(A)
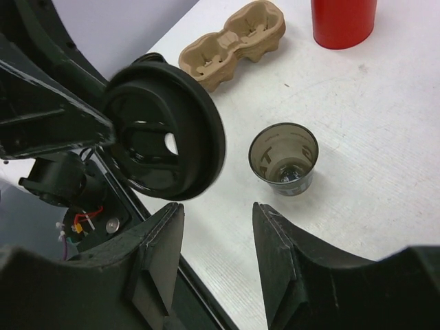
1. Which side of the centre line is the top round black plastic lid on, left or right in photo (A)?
left
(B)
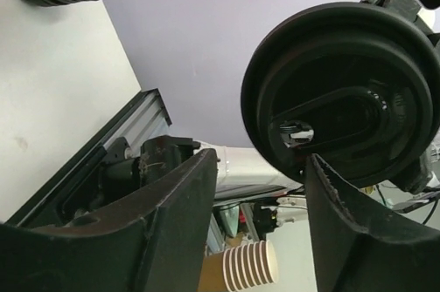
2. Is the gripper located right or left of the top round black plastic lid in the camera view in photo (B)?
left
